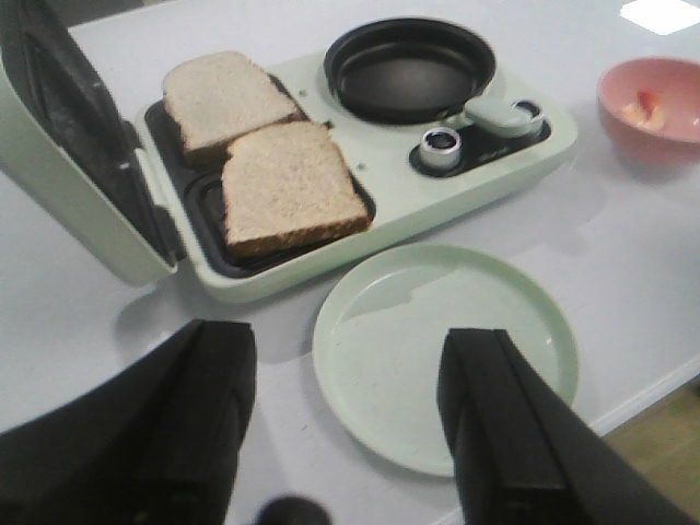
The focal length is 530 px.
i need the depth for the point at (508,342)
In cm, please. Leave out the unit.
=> 10.8
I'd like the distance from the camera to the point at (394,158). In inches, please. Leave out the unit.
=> 18.0
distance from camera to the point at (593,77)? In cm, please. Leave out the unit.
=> 61.5
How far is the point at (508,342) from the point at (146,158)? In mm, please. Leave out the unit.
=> 416
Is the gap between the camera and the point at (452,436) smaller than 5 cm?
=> No.
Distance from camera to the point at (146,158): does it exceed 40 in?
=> No.
